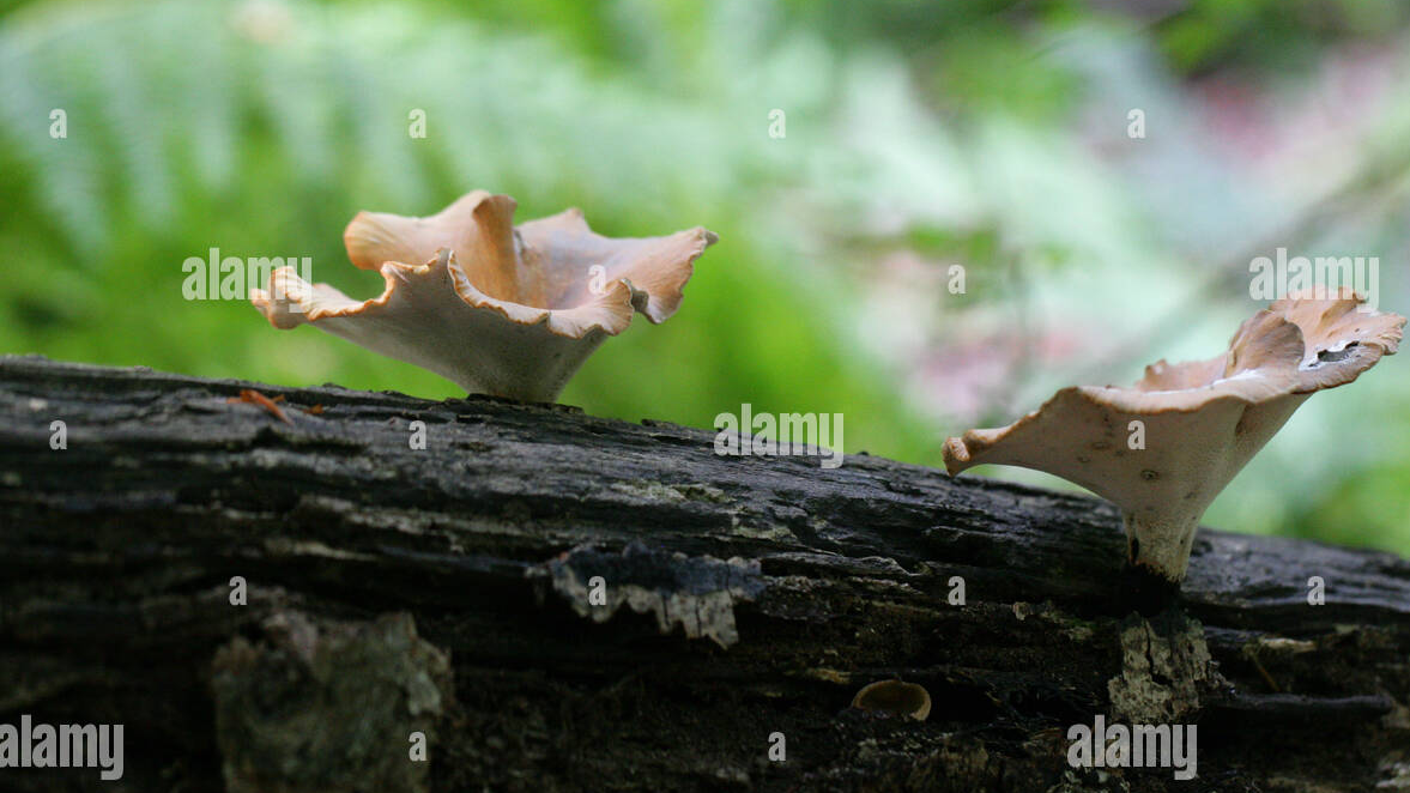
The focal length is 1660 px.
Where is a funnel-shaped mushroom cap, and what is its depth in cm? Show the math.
Location: (1187, 421)
Opposite edges: (954, 473), (1405, 321)
Size in the image = sqrt((1405 - 954)^2 + (473 - 321)^2) = 476 px
Real size: about 5.3 cm
Depth = focal length * real size / size in the image = 1660 * 5.3 / 476 = 18.5 cm
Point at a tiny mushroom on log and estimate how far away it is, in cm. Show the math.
Location: (494, 294)
Opposite edges: (250, 298), (690, 276)
Size in the image = sqrt((690 - 250)^2 + (298 - 276)^2) = 441 px
Real size: about 5.3 cm
Depth = focal length * real size / size in the image = 1660 * 5.3 / 441 = 20.0 cm
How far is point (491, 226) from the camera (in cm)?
20.9
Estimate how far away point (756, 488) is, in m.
0.194
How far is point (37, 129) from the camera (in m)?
0.302
